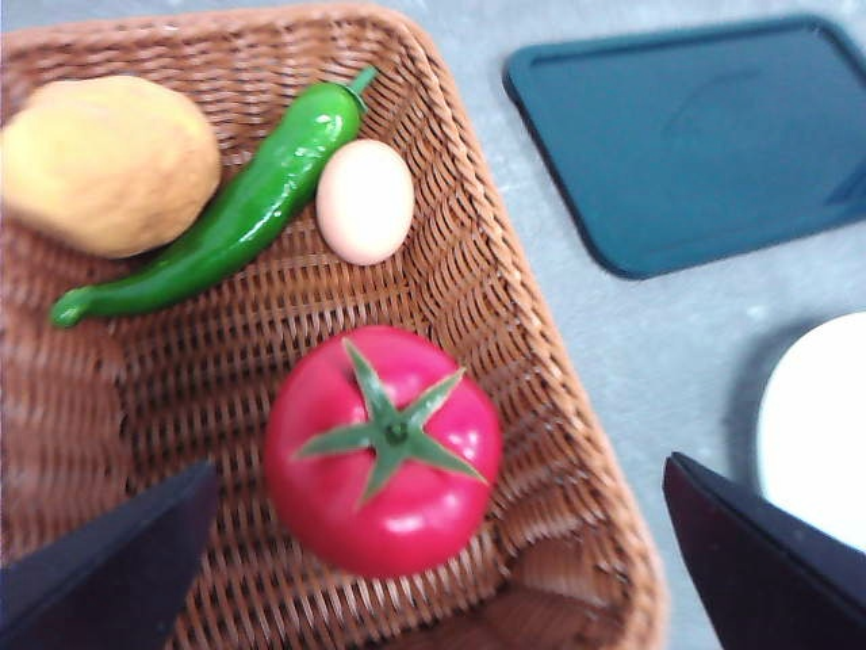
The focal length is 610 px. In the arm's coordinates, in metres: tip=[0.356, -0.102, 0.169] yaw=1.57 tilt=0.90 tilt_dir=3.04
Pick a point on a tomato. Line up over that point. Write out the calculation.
Tomato: at (380, 473)
Going straight down, the gripper lands at: (416, 547)
Gap right in the image ≈ -0.012 m
Gap up in the image ≈ 0.019 m
Image right, in the arm's axes = (cos(yaw), sin(yaw)) = (cos(1.57), sin(1.57)) = (0.001, 1.000)
Image up, in the arm's axes = (-sin(yaw), cos(yaw)) = (-1.000, 0.001)
Move = gap right · image right + gap up · image up = -0.012 · (0.001, 1.000) + 0.019 · (-1.000, 0.001) = (-0.019, -0.012) m
Goal = tip + move = (0.356, -0.102) + (-0.019, -0.012) = (0.337, -0.114) m
Distance to move = √((-0.019)² + (-0.012)²) = 0.022 m
Already lined up (within 0.02 m)? 0.022 ≥ 0.02, so no
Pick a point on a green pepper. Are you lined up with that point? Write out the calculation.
Green pepper: at (275, 186)
Going straight down, the gripper lands at: (416, 547)
Gap right in the image ≈ -0.065 m
Gap up in the image ≈ 0.158 m
Image right, in the arm's axes = (cos(yaw), sin(yaw)) = (cos(1.57), sin(1.57)) = (0.001, 1.000)
Image up, in the arm's axes = (-sin(yaw), cos(yaw)) = (-1.000, 0.001)
Move = gap right · image right + gap up · image up = -0.065 · (0.001, 1.000) + 0.158 · (-1.000, 0.001) = (-0.158, -0.065) m
Goal = tip + move = (0.356, -0.102) + (-0.158, -0.065) = (0.198, -0.167) m
Distance to move = √((-0.158)² + (-0.065)²) = 0.171 m
Lined up (within 0.02 m)? 0.171 ≥ 0.02, so no
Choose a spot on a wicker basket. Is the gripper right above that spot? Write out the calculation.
Wicker basket: at (115, 402)
Going straight down, the gripper lands at: (416, 547)
Gap right in the image ≈ -0.116 m
Gap up in the image ≈ 0.061 m
Image right, in the arm's axes = (cos(yaw), sin(yaw)) = (cos(1.57), sin(1.57)) = (0.001, 1.000)
Image up, in the arm's axes = (-sin(yaw), cos(yaw)) = (-1.000, 0.001)
Move = gap right · image right + gap up · image up = -0.116 · (0.001, 1.000) + 0.061 · (-1.000, 0.001) = (-0.061, -0.116) m
Goal = tip + move = (0.356, -0.102) + (-0.061, -0.116) = (0.295, -0.218) m
Distance to move = √((-0.061)² + (-0.116)²) = 0.131 m
Lined up (within 0.02 m)? 0.131 ≥ 0.02, so no
